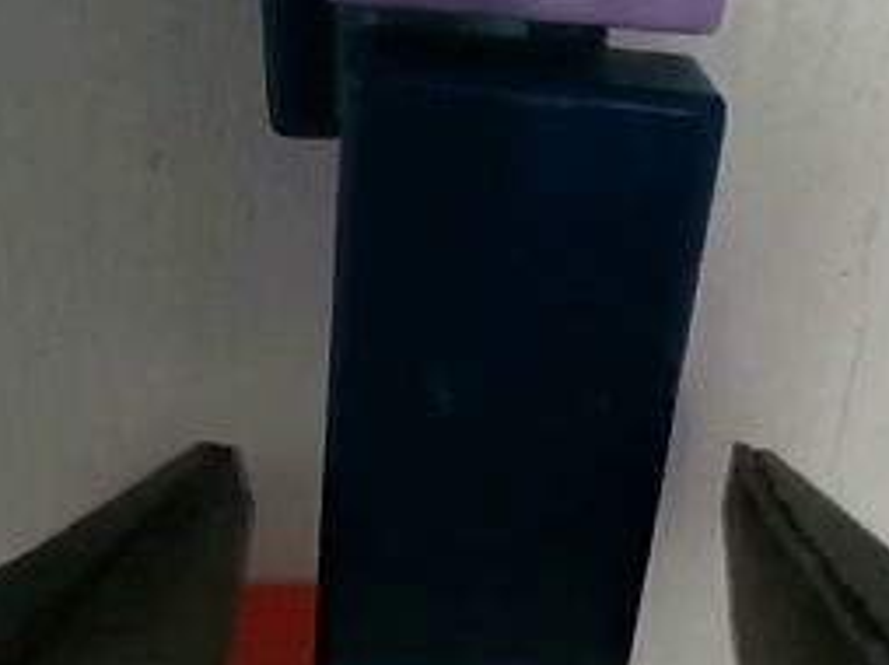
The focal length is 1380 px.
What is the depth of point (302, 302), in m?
0.16
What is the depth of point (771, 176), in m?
0.16
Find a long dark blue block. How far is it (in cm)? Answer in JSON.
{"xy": [526, 183], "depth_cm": 10.6}
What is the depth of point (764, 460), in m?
0.14
